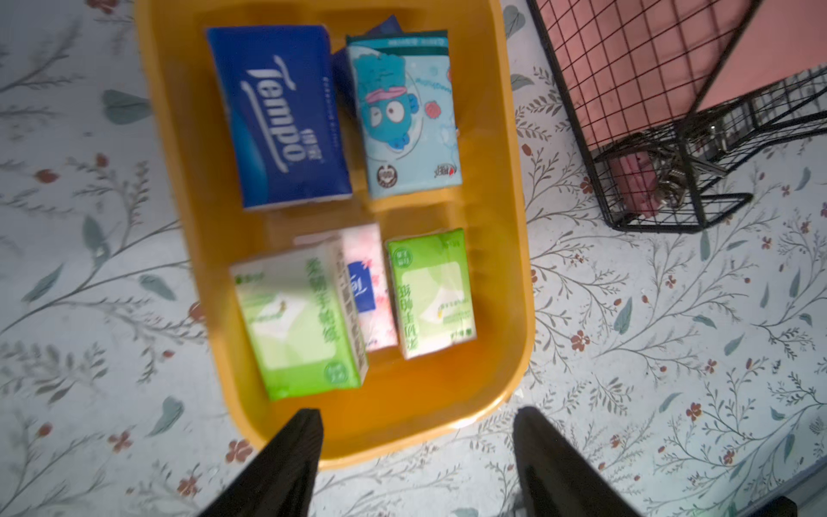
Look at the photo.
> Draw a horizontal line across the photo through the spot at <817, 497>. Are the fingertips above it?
yes
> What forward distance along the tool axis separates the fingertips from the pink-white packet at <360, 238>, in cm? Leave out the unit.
9.4
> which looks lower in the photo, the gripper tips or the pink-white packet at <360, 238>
the gripper tips
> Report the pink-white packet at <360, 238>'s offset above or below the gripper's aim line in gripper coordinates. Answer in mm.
22 up
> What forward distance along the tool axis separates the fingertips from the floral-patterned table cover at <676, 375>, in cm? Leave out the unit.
14.1
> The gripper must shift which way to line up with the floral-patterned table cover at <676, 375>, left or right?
right
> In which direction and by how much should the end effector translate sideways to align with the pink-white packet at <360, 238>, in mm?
31 to the left
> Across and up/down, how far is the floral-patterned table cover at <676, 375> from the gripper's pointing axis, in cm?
25.7 to the right / 13.5 down
